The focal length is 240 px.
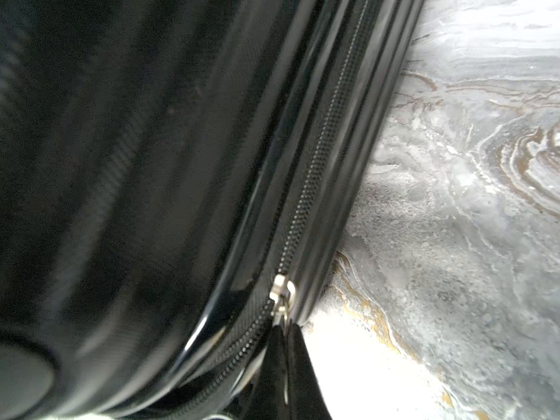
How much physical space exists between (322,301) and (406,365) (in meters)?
0.061

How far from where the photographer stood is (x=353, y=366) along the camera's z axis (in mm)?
150

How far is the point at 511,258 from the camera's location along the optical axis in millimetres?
124

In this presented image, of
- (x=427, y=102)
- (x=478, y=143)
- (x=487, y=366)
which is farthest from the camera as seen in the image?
(x=427, y=102)

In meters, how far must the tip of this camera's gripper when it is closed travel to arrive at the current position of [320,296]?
0.082

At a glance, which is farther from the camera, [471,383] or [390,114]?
[390,114]

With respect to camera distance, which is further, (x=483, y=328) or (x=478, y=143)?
(x=478, y=143)

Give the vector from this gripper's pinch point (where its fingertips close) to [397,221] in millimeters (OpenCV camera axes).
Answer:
(76, -42, 64)

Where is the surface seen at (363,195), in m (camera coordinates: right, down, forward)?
(0.064, -0.011, 0.176)

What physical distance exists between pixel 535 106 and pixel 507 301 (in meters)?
0.112

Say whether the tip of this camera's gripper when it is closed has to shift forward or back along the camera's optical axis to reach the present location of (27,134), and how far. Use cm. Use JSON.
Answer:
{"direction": "back", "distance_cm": 4.7}

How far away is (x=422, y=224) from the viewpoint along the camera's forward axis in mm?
151

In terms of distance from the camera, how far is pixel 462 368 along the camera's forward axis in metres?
0.123

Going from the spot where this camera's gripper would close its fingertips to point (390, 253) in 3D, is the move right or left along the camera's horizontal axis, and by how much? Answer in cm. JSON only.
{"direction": "right", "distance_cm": 7.0}

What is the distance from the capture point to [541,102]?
0.135m

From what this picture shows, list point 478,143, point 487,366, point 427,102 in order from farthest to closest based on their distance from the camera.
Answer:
1. point 427,102
2. point 478,143
3. point 487,366

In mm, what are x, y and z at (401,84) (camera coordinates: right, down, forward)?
(99, -95, 185)

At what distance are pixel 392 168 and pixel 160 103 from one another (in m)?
0.161

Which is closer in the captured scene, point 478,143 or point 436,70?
point 478,143

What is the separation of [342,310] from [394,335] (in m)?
0.035

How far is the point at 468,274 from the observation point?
0.132 meters

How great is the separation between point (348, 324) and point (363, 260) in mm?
42

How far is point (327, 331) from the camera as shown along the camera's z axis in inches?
6.46

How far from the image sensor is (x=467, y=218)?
139 mm

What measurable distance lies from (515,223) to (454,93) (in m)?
0.093

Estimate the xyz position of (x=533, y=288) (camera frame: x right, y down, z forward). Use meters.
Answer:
(0.133, 0.039, 0.117)

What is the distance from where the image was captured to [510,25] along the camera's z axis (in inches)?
6.09
